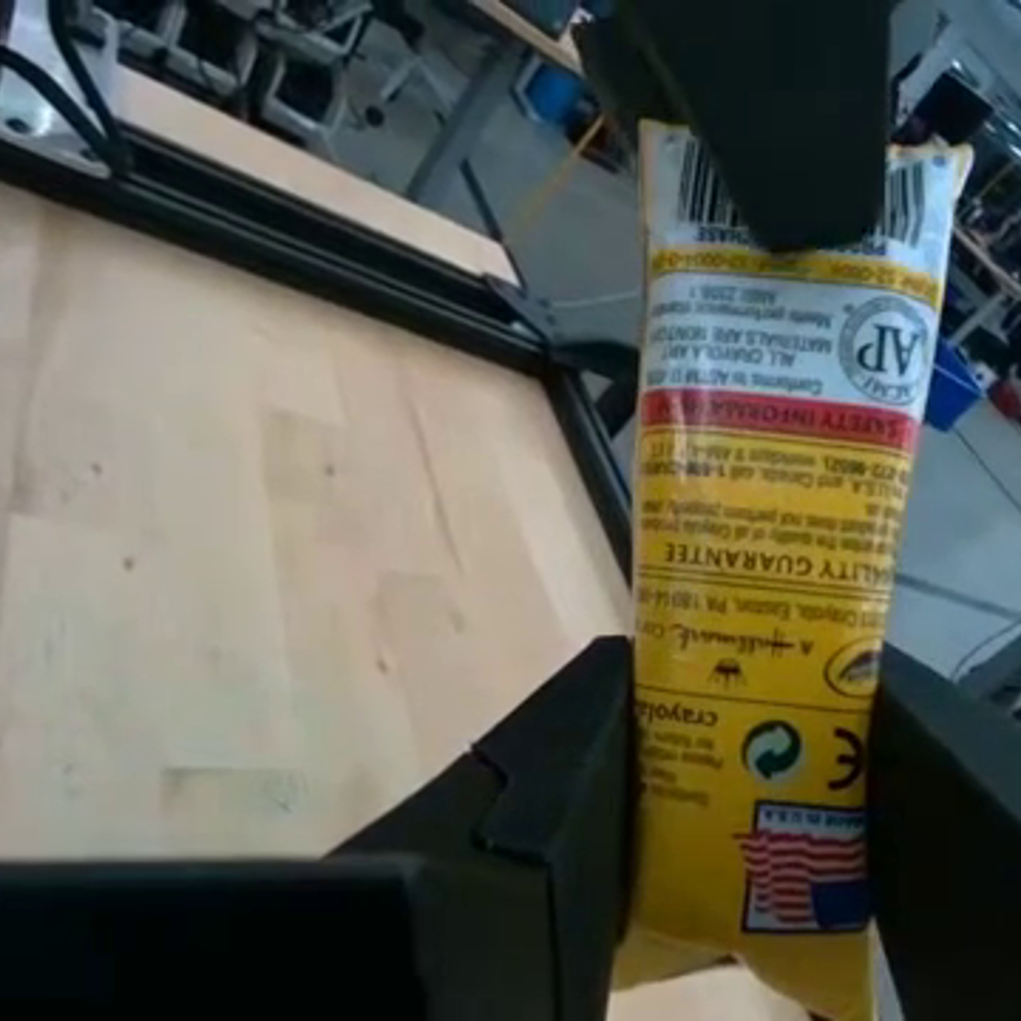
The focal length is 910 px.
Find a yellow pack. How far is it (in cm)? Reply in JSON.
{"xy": [789, 350], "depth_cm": 8.6}
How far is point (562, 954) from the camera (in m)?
0.061
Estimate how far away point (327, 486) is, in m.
0.419
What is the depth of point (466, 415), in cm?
53.7
